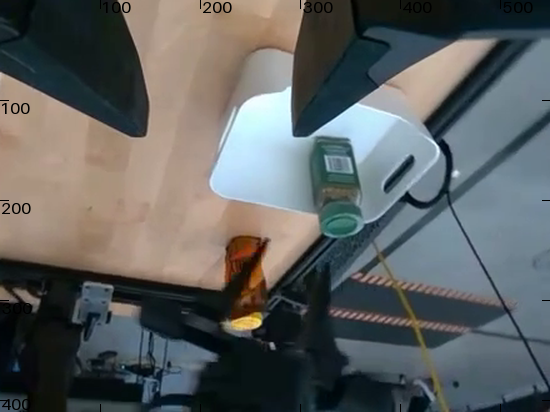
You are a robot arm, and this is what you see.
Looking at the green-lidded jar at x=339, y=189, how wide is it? ~4.8 centimetres
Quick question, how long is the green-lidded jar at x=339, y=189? ~11.4 centimetres
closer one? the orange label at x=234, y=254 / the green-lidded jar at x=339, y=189 The green-lidded jar
